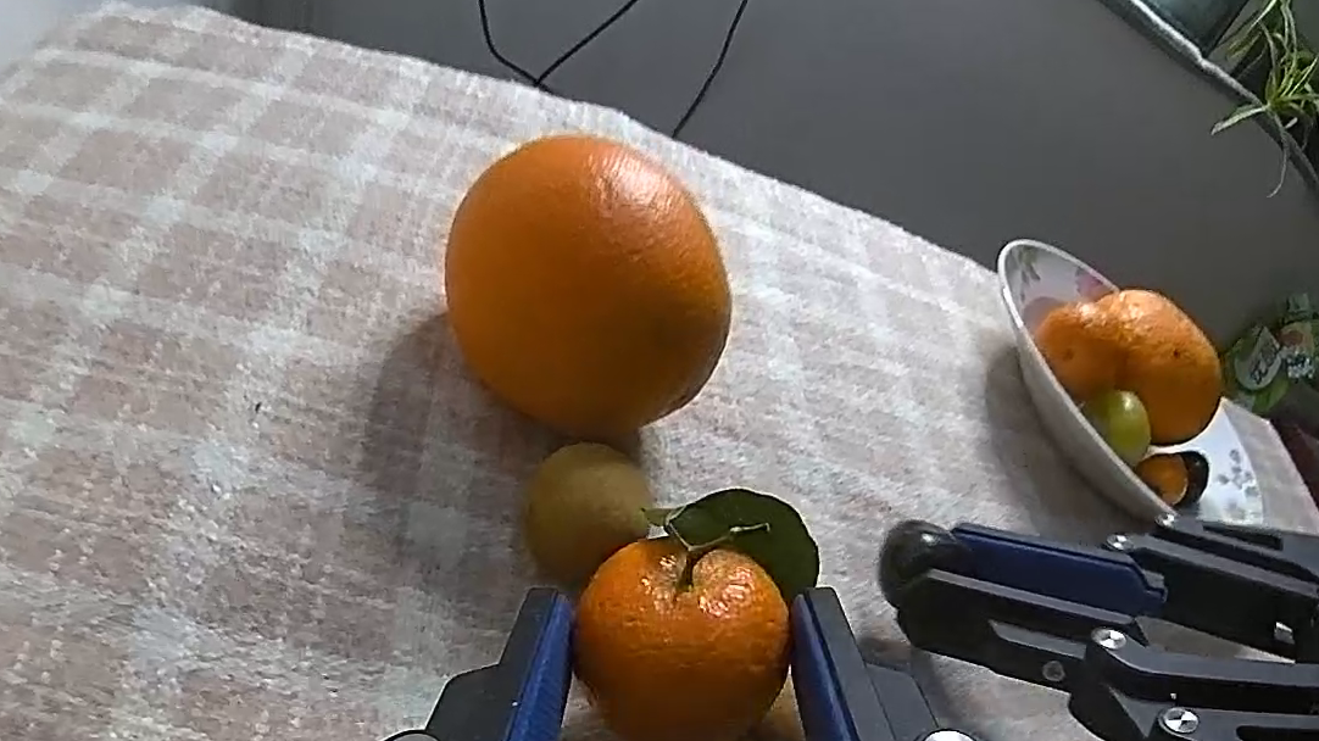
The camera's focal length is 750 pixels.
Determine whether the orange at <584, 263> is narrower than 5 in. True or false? true
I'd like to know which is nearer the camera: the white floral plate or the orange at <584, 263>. The orange is closer.
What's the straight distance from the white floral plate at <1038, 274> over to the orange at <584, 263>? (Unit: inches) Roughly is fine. The distance is about 10 in.
